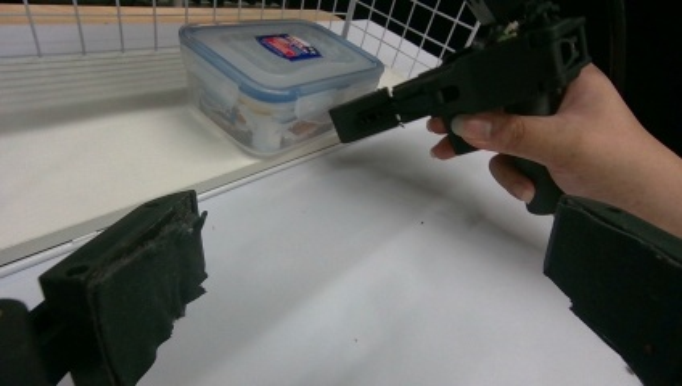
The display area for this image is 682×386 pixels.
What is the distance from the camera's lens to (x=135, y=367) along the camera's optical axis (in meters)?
0.063

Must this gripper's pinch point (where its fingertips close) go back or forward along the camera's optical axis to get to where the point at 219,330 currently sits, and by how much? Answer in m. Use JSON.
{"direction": "forward", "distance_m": 0.038}

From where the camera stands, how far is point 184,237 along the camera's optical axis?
0.078 meters

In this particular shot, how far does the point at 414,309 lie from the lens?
187 millimetres

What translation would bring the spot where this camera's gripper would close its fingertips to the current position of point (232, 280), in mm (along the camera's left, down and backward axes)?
(63, 35, -57)

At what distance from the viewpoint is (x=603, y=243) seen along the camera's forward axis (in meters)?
0.073

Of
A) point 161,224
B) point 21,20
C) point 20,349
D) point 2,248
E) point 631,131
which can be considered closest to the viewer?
point 20,349

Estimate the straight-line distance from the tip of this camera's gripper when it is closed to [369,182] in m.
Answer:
0.147

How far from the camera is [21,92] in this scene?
205mm

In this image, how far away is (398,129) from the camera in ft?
1.096

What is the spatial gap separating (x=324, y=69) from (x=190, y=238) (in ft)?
0.554

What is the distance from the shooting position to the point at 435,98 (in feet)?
0.621

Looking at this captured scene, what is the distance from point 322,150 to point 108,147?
13.8 cm

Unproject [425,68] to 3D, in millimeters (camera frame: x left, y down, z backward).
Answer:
(-117, -174, -486)

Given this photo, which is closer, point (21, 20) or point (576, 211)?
point (576, 211)

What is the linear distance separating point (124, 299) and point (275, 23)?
0.798 ft

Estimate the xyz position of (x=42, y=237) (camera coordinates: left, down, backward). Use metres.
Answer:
(0.127, 0.019, -0.147)

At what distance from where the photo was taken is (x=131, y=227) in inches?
2.74

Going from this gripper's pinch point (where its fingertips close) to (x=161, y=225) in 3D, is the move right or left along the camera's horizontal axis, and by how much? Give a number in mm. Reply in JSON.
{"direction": "left", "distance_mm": 47}

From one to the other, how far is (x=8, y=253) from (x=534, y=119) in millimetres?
249

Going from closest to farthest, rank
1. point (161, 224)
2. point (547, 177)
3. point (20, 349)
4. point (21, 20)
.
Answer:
point (20, 349) → point (161, 224) → point (547, 177) → point (21, 20)

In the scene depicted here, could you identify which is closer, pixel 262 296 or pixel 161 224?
pixel 161 224

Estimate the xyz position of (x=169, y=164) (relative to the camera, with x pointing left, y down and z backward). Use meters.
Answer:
(0.097, -0.016, -0.197)

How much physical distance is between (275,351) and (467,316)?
0.107m

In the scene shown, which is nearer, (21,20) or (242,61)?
(242,61)

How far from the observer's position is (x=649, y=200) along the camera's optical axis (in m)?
0.183
